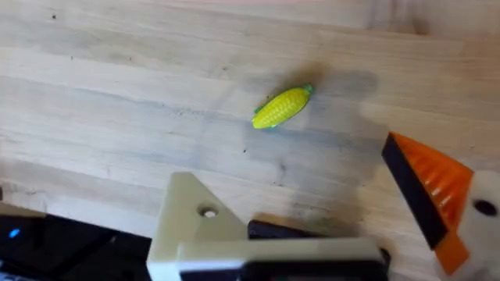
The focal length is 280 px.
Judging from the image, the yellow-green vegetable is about 9 centimeters long.
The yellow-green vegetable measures 3 centimeters across.
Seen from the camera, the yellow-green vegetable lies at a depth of 37 centimeters.
